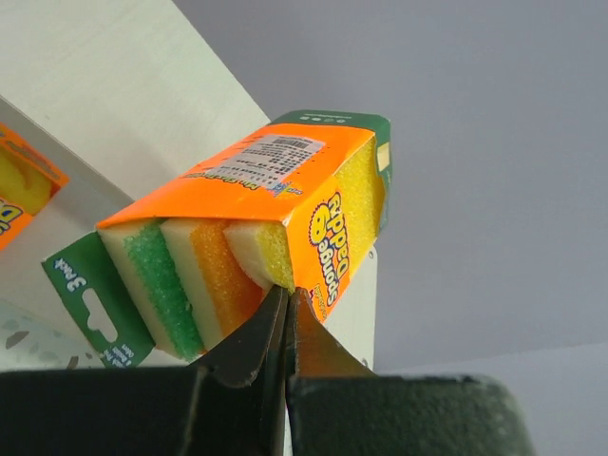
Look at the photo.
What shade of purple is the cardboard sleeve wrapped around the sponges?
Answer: The sleeve isn't purple; it is mostly bright orange with green parts.
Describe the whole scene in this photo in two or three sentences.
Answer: A dark gripper at the bottom of the view is at a pack of sponges in a bright orange and green cardboard sleeve, with green, orange and yellow sponges showing. Behind it is a whitish surface, with part of a similar orange package at the left edge. The right side of the view is plain grey.
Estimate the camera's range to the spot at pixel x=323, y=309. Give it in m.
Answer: Roughly 0.158 m.
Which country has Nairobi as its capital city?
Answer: Kenya
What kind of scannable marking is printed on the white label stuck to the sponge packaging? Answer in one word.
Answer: Barcode
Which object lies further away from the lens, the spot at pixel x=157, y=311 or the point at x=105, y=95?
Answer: The point at x=105, y=95.
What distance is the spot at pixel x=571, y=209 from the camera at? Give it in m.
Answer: Roughly 0.561 m.
